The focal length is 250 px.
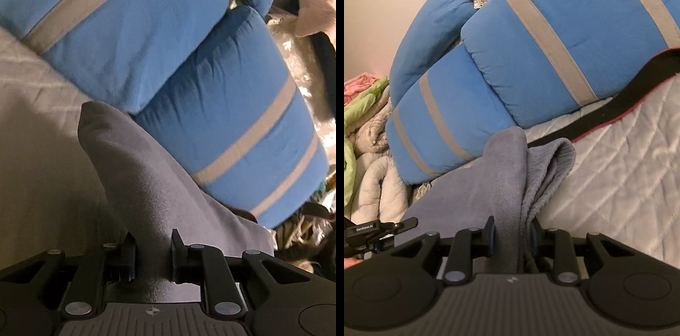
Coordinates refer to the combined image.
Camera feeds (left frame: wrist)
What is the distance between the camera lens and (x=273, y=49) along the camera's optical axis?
0.433 m

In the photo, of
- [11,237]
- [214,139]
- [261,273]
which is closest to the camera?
[261,273]

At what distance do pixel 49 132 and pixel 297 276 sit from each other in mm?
269

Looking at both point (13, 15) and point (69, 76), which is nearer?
point (13, 15)

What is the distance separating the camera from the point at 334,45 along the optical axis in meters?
0.446

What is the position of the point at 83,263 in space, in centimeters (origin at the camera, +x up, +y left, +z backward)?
(-3.4, 3.0, -8.2)

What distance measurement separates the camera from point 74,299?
6.1 centimetres

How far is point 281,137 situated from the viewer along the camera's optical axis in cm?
52.8

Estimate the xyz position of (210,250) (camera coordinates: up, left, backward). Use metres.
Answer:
(-0.034, -0.018, -0.099)

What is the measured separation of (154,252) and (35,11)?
324mm

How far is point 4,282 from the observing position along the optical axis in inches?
2.41

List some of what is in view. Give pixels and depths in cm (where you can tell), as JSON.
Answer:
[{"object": "grey garment", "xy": [139, 180]}, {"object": "blue striped duvet", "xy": [126, 35], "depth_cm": 31.4}]

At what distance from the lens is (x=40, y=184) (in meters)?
0.217

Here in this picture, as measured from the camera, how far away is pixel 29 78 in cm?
27.0

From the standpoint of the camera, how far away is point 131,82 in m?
0.361

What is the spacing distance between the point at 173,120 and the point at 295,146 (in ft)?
1.093

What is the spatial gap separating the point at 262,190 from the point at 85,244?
1.595 feet
